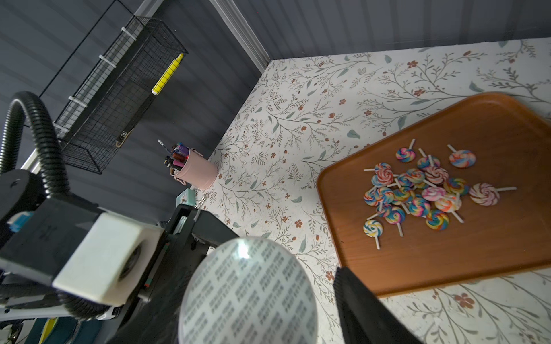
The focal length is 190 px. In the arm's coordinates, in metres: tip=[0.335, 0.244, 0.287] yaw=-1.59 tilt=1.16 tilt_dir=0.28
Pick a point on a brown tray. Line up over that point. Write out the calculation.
Brown tray: at (447, 262)
Going straight down, the gripper lands at: (268, 278)
Offset right in the picture ≈ 0.103 m
Offset up in the picture ≈ 0.039 m
Picture right, in the arm's axes = (cos(yaw), sin(yaw)) = (cos(-1.59), sin(-1.59)) = (-0.019, -1.000)
Picture up, in the arm's axes = (-sin(yaw), cos(yaw)) = (1.000, -0.019)
Move = offset right * picture right + offset up * picture up = 0.103 * (-0.019, -1.000) + 0.039 * (1.000, -0.019) = (0.037, -0.104) m
New position = tip + move = (0.335, 0.244) + (0.037, -0.104) = (0.372, 0.140) m
Distance to move = sqrt(0.037^2 + (-0.104)^2) = 0.110 m
Already lined up (within 0.02 m)? 0.110 >= 0.02, so no
